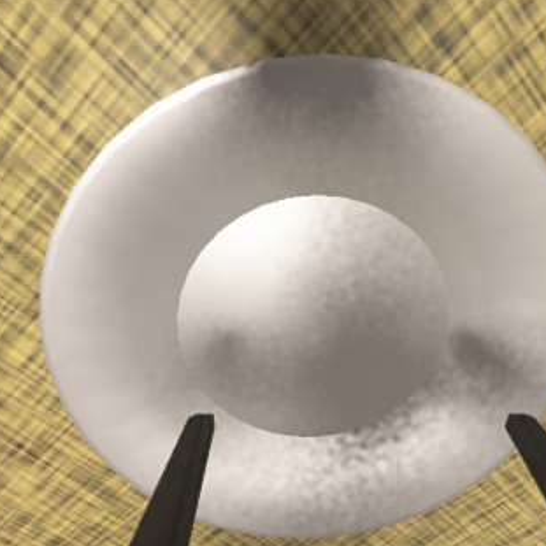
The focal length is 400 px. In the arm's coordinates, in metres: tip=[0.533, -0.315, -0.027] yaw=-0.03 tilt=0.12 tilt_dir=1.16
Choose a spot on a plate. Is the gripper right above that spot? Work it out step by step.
Plate: at (313, 292)
Spot straight below the gripper: (335, 329)
Error right in the image: about -0.010 m
Error up in the image: about 0.017 m
Image right, in the arm's axes = (cos(yaw), sin(yaw)) = (cos(-0.03), sin(-0.03)) = (1.000, -0.030)
Image up, in the arm's axes = (-sin(yaw), cos(yaw)) = (0.030, 1.000)
Move = error right * image right + error up * image up = -0.010 * (1.000, -0.030) + 0.017 * (0.030, 1.000) = (-0.009, 0.017) m
New position = tip + move = (0.533, -0.315) + (-0.009, 0.017) = (0.524, -0.298) m
Length of the move = sqrt((-0.009)^2 + 0.017^2) = 0.019 m
Lined up (within 0.02 m)? 0.019 < 0.02, so yes
